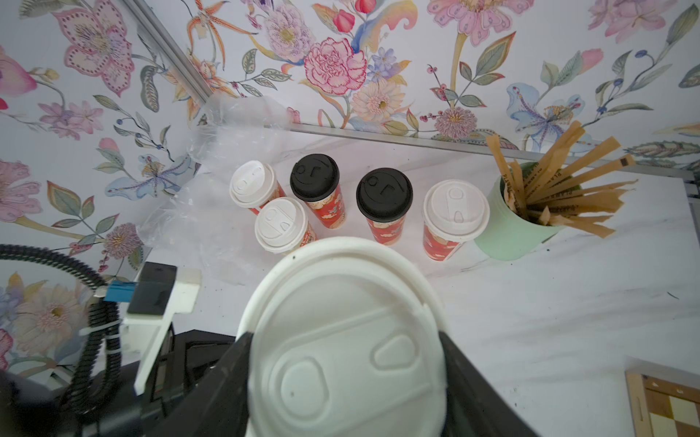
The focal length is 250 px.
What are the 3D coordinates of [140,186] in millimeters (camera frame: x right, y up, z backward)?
(-544, 58, -662)

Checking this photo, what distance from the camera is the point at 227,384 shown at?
73 mm

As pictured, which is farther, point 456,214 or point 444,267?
point 444,267

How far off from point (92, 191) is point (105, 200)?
3.4 cm

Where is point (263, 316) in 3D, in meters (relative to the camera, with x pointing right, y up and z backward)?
(-0.029, -0.037, -0.091)

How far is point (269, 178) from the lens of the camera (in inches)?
17.26

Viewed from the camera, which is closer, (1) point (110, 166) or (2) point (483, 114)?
(2) point (483, 114)

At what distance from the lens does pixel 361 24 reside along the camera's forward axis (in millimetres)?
469

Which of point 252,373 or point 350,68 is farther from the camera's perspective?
point 350,68

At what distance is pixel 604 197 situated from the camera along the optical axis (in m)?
0.289

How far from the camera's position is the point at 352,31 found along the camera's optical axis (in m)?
0.486

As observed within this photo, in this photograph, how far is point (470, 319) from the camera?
17.19 inches

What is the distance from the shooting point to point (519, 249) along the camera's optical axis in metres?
0.411

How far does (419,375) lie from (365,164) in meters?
0.565

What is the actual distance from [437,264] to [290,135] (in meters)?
0.513

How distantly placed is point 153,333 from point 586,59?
2.222 feet

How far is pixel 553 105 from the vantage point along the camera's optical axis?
1.582 ft

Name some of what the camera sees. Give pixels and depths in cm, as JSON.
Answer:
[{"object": "white lid", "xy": [342, 351], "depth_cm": 8.6}]
